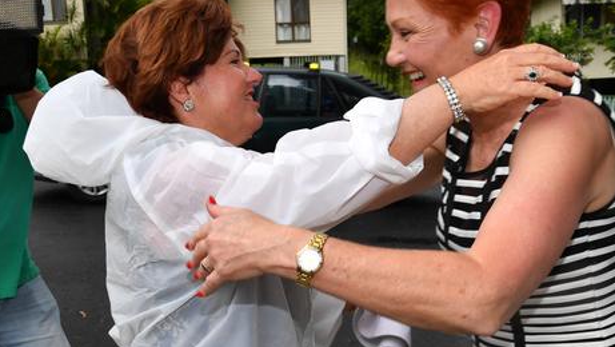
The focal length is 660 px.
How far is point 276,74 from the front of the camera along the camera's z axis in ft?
26.9

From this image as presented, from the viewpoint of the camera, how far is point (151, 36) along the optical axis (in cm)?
170

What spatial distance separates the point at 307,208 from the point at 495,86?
45 centimetres

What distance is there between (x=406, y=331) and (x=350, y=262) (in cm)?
58

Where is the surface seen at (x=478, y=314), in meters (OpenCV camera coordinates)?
(0.30, 0.25, 1.16)

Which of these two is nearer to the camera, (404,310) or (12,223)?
(404,310)

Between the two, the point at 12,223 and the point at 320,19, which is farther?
the point at 320,19

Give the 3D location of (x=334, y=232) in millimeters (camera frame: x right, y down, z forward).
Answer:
(287, 634, 7080)

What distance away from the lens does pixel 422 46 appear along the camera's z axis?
1556 millimetres

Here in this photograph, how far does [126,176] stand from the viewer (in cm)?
151

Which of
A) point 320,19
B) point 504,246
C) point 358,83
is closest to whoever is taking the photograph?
point 504,246

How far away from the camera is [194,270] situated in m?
1.45

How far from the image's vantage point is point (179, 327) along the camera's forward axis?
1.57 meters

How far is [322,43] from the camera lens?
2308cm

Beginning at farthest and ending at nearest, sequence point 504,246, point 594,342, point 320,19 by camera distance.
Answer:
point 320,19 → point 594,342 → point 504,246

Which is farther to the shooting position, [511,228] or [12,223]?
[12,223]

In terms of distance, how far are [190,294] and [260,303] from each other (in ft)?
0.55

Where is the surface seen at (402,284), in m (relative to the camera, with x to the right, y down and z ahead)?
(0.17, 0.20, 1.19)

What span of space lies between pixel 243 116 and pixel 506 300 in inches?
36.8

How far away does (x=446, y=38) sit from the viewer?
5.03 feet

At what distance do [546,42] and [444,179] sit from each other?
57.5ft

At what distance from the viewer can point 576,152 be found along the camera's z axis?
4.22 feet

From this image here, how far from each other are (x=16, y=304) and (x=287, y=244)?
1.63 m
